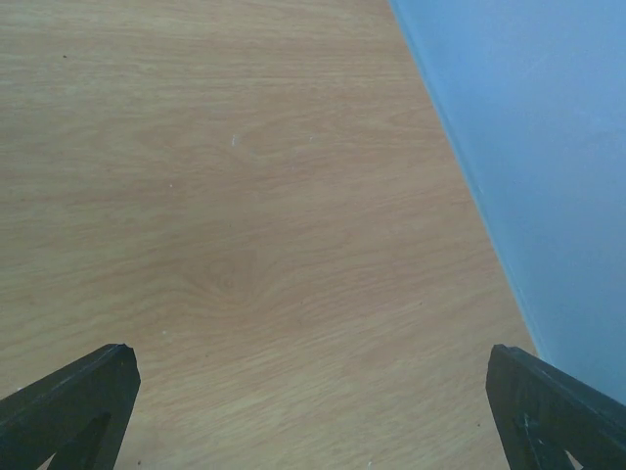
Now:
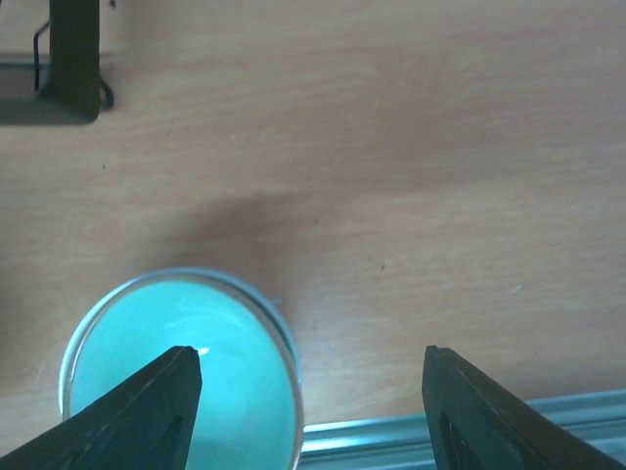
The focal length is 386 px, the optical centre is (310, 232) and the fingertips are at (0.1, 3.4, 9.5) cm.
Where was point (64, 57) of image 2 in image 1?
out of view
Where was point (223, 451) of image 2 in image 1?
out of view
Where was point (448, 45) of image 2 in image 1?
[251, 246]
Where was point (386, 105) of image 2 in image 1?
[202, 312]
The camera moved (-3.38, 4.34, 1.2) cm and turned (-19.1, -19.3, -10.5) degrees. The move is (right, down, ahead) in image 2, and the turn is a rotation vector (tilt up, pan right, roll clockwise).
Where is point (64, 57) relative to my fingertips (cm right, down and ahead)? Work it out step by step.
Same point in image 1: out of view, so can't triangulate
Estimated depth: about 18.3 cm
Right of the camera: about -11.8 cm
Down from the camera: about -8.4 cm
Offset = (right, down, depth) - fingertips = (-11.8, -8.4, 18.3) - (0.1, 3.4, 9.5) = (-11.9, -11.8, 8.8) cm
If I closed now, would that point be between the fingertips? no
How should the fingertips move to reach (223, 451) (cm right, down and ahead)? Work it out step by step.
Same point in image 1: out of view, so can't triangulate
Estimated depth: about 20.6 cm
Right of the camera: about -4.7 cm
Down from the camera: about 11.9 cm
Offset = (right, down, depth) - fingertips = (-4.7, 11.9, 20.6) - (0.1, 3.4, 9.5) = (-4.8, 8.5, 11.1) cm
If I closed now, would that point be between the fingertips? no
